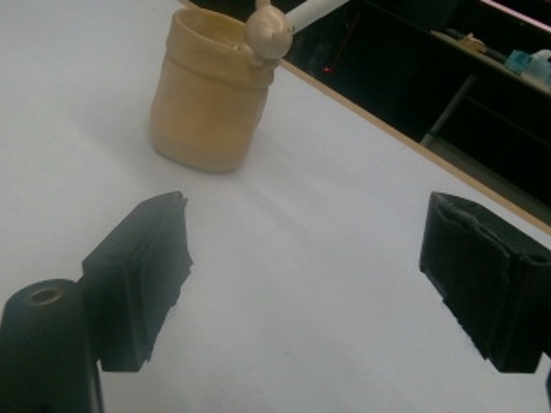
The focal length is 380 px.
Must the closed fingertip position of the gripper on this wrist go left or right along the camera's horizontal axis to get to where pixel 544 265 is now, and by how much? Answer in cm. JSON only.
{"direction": "right", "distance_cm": 3.8}

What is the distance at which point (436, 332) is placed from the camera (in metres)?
0.205

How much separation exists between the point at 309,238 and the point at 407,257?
7.4 cm

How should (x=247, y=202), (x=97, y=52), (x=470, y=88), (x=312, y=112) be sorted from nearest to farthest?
1. (x=247, y=202)
2. (x=97, y=52)
3. (x=312, y=112)
4. (x=470, y=88)

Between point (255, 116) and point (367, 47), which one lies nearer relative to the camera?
point (255, 116)

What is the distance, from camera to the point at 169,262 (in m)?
0.085

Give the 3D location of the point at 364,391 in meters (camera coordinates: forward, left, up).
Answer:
(0.160, -0.038, -0.079)

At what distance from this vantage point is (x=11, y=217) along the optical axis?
162 mm

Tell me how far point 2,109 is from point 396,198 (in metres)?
0.284

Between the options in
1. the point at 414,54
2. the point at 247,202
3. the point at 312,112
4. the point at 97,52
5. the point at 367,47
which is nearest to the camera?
the point at 247,202

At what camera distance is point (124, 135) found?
24.1cm

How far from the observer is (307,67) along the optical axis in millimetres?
1923

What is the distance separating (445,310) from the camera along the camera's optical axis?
22.3 cm

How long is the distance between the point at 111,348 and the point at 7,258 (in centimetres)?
10.8

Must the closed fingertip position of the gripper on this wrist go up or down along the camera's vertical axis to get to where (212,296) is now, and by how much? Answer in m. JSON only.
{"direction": "down", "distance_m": 0.034}

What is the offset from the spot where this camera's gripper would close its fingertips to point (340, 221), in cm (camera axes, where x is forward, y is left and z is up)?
(14.4, -3.5, -0.4)

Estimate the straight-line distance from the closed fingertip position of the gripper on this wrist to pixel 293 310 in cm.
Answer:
8.1

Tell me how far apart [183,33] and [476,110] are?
1557 mm

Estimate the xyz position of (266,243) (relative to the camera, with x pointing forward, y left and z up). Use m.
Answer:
(0.211, 0.005, -0.021)

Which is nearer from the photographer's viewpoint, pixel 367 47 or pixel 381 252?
pixel 381 252

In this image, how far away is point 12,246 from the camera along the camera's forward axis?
0.497 feet

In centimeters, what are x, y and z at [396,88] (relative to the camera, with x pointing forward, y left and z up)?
(165.3, -53.8, 52.3)

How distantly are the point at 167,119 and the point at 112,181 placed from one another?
0.049 m

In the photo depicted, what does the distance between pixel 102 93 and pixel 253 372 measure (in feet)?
0.738

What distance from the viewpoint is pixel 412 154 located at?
413mm

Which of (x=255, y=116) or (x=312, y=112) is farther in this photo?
(x=312, y=112)

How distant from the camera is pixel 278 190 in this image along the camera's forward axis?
258 mm
